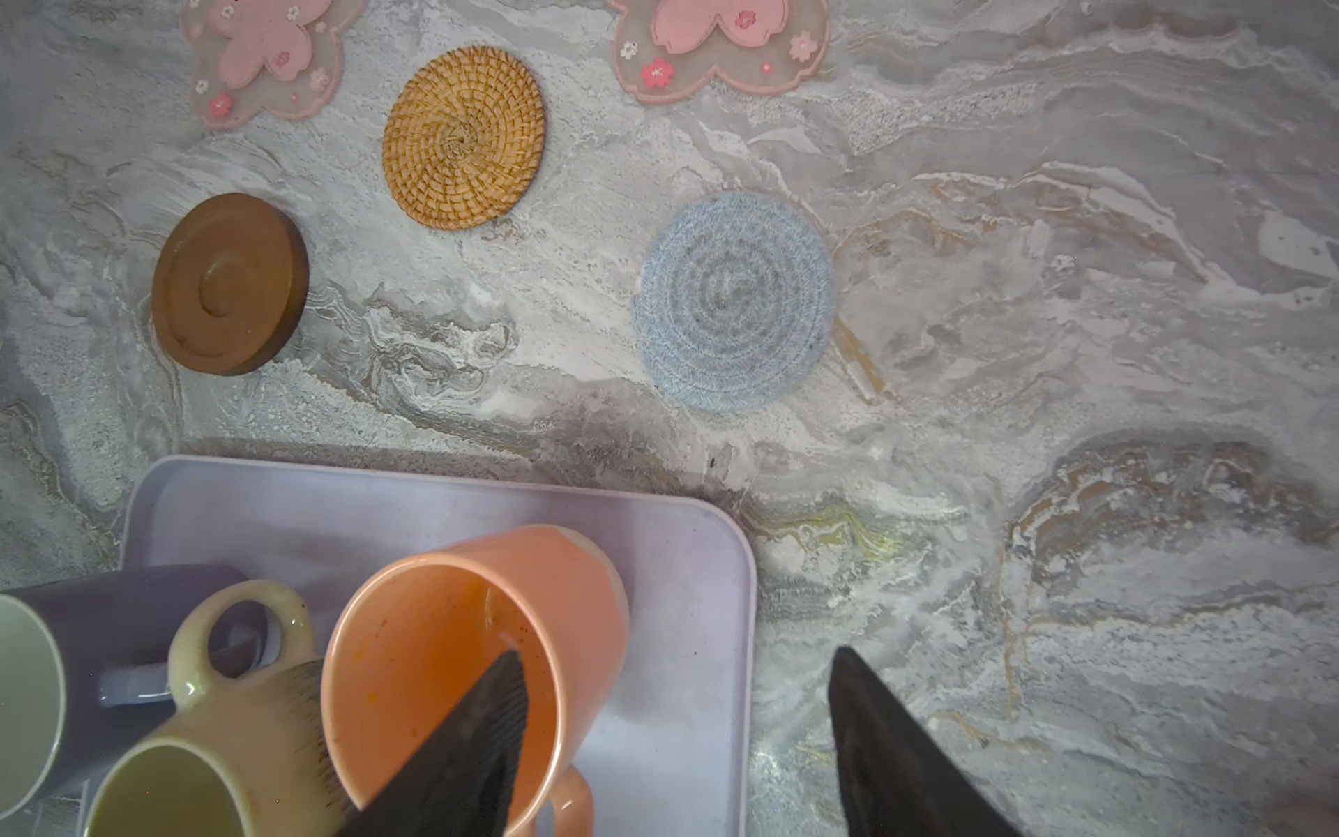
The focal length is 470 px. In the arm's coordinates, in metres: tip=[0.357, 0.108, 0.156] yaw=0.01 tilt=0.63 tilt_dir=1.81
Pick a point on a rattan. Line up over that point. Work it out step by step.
Rattan: pixel (462, 144)
Where the gripper would land: (719, 566)
Offset right in the picture ≈ -0.151 m
Offset up in the picture ≈ 0.226 m
Picture right, in the arm's axes = (cos(yaw), sin(yaw)) = (cos(0.01), sin(0.01)) = (1.000, 0.010)
Picture up, in the arm's axes = (-sin(yaw), cos(yaw)) = (-0.010, 1.000)
Move = offset right × picture right + offset up × picture up = -0.151 × (1.000, 0.010) + 0.226 × (-0.010, 1.000) = (-0.153, 0.224) m
Goal = tip + move = (0.357, 0.108) + (-0.153, 0.224) = (0.204, 0.332) m
Distance to move = √((-0.153)² + 0.224²) = 0.271 m
Lined up before moving (within 0.02 m)? 0.271 ≥ 0.02, so no
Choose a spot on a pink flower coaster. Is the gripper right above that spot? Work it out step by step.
Pink flower coaster: pixel (681, 42)
Where the gripper would land: (719, 566)
Offset right in the picture ≈ -0.018 m
Offset up in the picture ≈ 0.269 m
Picture right, in the arm's axes = (cos(yaw), sin(yaw)) = (cos(0.01), sin(0.01)) = (1.000, 0.010)
Picture up, in the arm's axes = (-sin(yaw), cos(yaw)) = (-0.010, 1.000)
Move = offset right × picture right + offset up × picture up = -0.018 × (1.000, 0.010) + 0.269 × (-0.010, 1.000) = (-0.021, 0.269) m
Goal = tip + move = (0.357, 0.108) + (-0.021, 0.269) = (0.336, 0.377) m
Distance to move = √((-0.021)² + 0.269²) = 0.270 m
Lined up (within 0.02 m)? 0.270 ≥ 0.02, so no
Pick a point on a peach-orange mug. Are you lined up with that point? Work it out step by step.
Peach-orange mug: pixel (523, 588)
Where the gripper would land: (719, 566)
Offset right in the picture ≈ -0.060 m
Offset up in the picture ≈ 0.005 m (as if seen from straight overhead; perspective puts the point's pixel below the landing spot)
Picture right, in the arm's axes = (cos(yaw), sin(yaw)) = (cos(0.01), sin(0.01)) = (1.000, 0.010)
Picture up, in the arm's axes = (-sin(yaw), cos(yaw)) = (-0.010, 1.000)
Move = offset right × picture right + offset up × picture up = -0.060 × (1.000, 0.010) + 0.005 × (-0.010, 1.000) = (-0.060, 0.004) m
Goal = tip + move = (0.357, 0.108) + (-0.060, 0.004) = (0.297, 0.112) m
Distance to move = √((-0.060)² + 0.004²) = 0.060 m
Lined up (within 0.02 m)? 0.060 ≥ 0.02, so no
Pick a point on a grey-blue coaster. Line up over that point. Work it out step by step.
Grey-blue coaster: pixel (736, 298)
Where the gripper would land: (719, 566)
Offset right in the picture ≈ 0.010 m
Offset up in the picture ≈ 0.127 m
Picture right, in the arm's axes = (cos(yaw), sin(yaw)) = (cos(0.01), sin(0.01)) = (1.000, 0.010)
Picture up, in the arm's axes = (-sin(yaw), cos(yaw)) = (-0.010, 1.000)
Move = offset right × picture right + offset up × picture up = 0.010 × (1.000, 0.010) + 0.127 × (-0.010, 1.000) = (0.009, 0.127) m
Goal = tip + move = (0.357, 0.108) + (0.009, 0.127) = (0.366, 0.235) m
Distance to move = √(0.009² + 0.127²) = 0.127 m
Lined up before moving (within 0.02 m)? 0.127 ≥ 0.02, so no
